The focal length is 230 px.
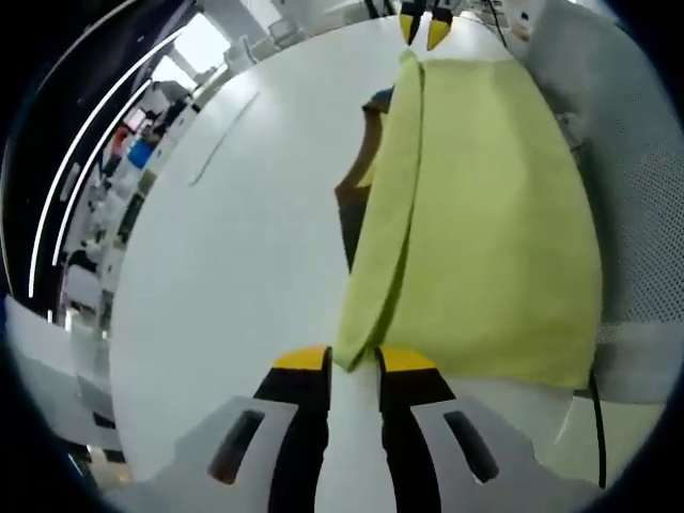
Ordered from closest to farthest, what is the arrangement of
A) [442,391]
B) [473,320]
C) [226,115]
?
[442,391] → [473,320] → [226,115]

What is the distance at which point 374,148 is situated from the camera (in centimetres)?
19.8

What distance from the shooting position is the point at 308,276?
0.178 meters

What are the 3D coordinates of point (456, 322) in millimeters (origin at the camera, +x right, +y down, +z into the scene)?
(61, 40, 117)

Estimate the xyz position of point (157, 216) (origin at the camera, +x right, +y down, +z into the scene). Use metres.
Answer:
(-0.515, -0.095, 0.435)

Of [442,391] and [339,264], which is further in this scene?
[339,264]

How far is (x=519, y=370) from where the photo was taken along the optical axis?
9.2 cm

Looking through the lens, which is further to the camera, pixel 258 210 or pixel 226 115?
pixel 226 115

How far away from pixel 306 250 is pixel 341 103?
21.2 cm

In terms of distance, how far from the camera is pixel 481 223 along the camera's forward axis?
0.421 ft

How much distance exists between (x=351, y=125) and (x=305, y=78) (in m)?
0.260

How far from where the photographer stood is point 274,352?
0.165 m

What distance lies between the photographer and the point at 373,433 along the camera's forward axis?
4.53 inches

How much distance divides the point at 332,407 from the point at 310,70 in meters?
0.564

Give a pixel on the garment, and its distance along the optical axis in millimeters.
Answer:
(481, 214), 130 millimeters

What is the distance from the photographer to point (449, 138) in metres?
0.165

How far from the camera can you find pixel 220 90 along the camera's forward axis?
0.794 meters

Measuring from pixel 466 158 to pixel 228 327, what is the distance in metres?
0.263
